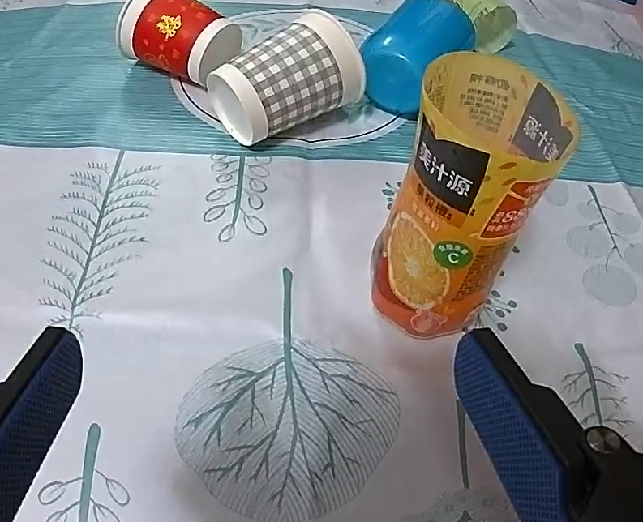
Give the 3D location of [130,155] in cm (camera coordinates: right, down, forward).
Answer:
(-12.3, -6.7, 30.1)

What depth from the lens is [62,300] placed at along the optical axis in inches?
9.23

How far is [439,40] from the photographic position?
0.33 meters

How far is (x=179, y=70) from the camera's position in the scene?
12.96 inches

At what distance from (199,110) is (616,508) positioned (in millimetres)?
337

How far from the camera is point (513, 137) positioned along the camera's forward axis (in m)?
0.20

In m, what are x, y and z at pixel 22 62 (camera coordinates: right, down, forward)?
(-0.262, -0.170, 0.356)

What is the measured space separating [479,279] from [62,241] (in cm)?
22.0

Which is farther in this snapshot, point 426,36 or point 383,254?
point 426,36

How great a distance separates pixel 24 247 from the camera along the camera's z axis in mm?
249

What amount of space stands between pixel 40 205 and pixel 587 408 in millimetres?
334

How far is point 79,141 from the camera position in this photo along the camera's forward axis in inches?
11.93

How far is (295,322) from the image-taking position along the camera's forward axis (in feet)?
0.81

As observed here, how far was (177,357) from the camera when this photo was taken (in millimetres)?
227

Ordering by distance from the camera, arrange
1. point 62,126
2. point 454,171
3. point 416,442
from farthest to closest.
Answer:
point 62,126 → point 416,442 → point 454,171

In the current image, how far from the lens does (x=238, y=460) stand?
20.3 cm

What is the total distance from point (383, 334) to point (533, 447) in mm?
167

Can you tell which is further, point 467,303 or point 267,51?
point 267,51

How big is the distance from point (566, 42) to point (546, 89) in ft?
1.27

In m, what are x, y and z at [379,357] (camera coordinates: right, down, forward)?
(0.028, 0.047, 0.239)

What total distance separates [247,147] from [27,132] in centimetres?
16.3

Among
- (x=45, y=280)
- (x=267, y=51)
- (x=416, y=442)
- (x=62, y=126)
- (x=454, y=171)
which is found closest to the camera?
(x=454, y=171)

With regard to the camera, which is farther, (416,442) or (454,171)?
(416,442)
